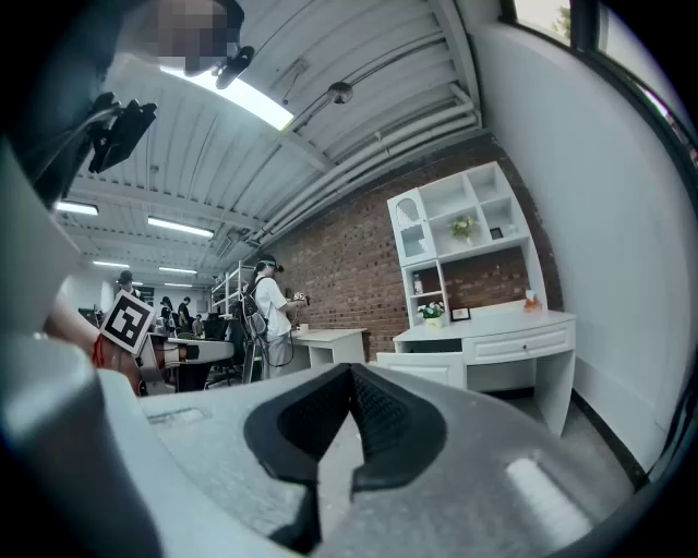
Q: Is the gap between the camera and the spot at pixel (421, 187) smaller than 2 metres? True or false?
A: True
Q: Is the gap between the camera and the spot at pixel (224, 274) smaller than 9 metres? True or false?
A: True
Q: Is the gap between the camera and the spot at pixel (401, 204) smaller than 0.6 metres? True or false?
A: False
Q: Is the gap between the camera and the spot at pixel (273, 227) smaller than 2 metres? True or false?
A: False
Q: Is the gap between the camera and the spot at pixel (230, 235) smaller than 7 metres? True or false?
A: True
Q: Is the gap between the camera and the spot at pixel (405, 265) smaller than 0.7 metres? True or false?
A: False
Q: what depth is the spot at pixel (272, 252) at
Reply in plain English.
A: It's roughly 3.25 metres from the lens.
